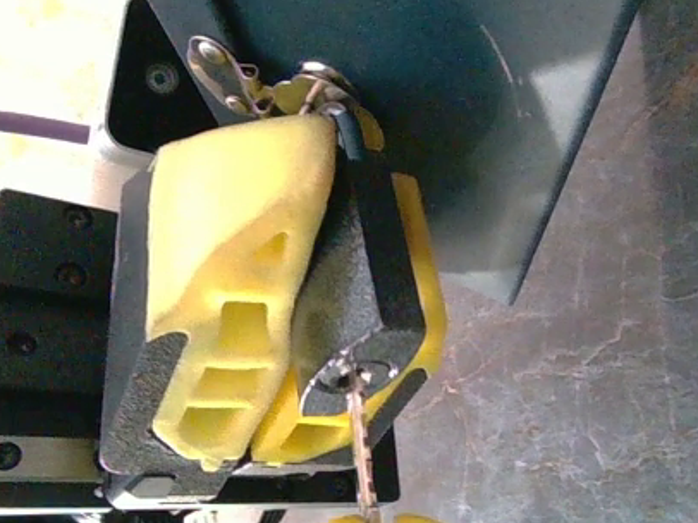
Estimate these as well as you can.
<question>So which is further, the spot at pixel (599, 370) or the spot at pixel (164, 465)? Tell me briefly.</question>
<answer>The spot at pixel (599, 370) is the more distant one.</answer>
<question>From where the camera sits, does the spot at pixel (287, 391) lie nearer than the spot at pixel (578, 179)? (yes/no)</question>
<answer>Yes.</answer>
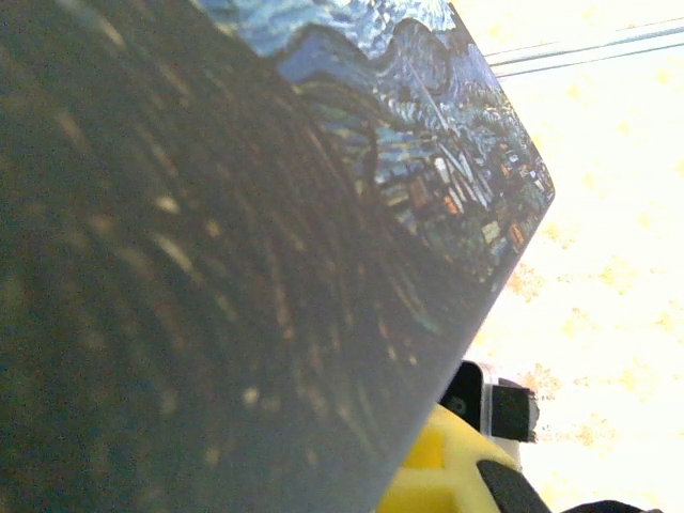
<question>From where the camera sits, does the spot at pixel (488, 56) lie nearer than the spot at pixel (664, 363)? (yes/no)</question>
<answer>No.</answer>
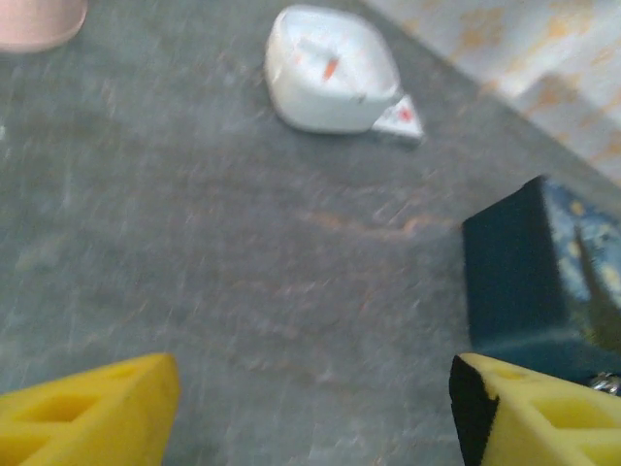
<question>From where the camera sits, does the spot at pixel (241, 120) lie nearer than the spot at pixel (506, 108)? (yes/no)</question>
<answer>Yes.</answer>
